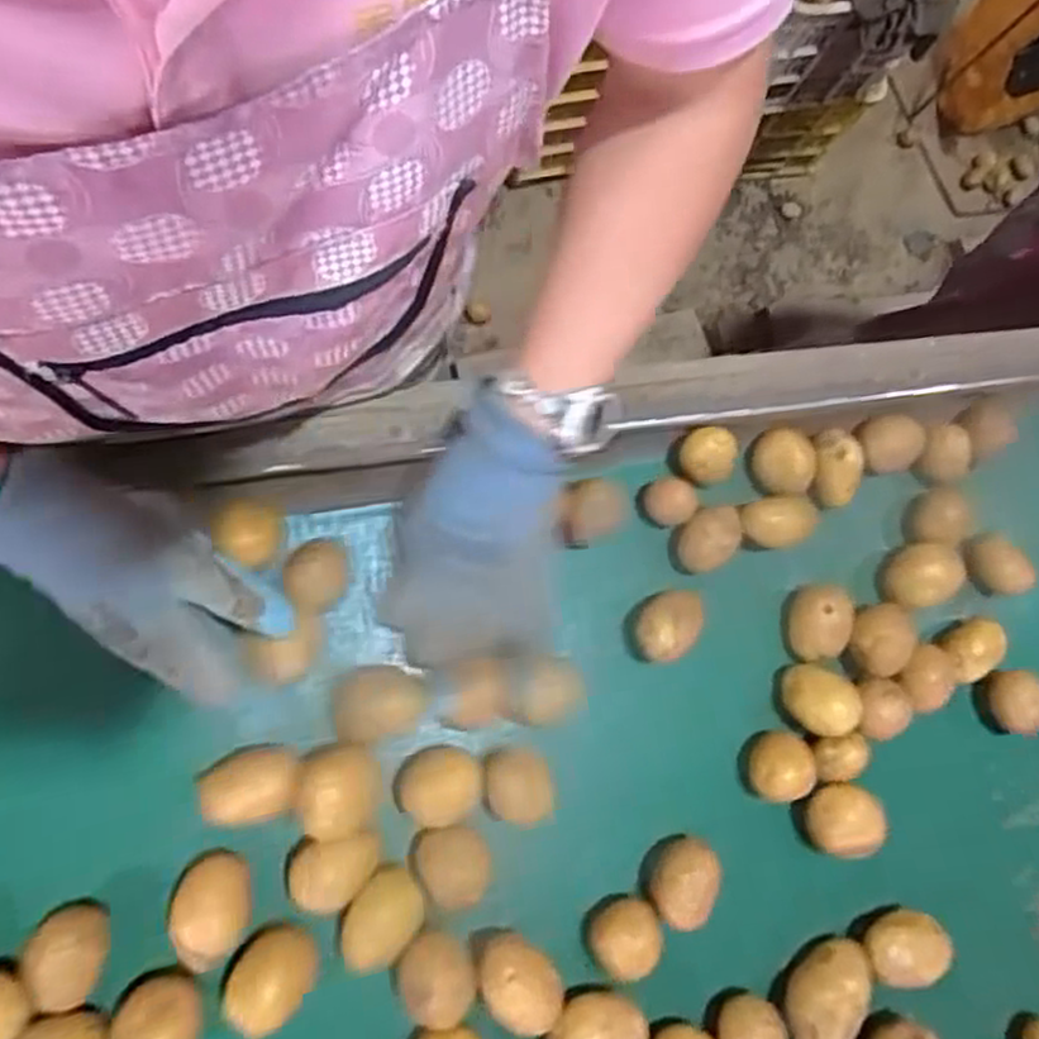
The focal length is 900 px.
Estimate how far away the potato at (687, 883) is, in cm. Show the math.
Edges: (682, 835), (682, 932)
Actual size: about 6.1 cm
Size in pixels = 932 - 835 = 97 px
Depth = focal length * actual size / size in pixels = 900 * 6.1 / 97 = 56.6 cm
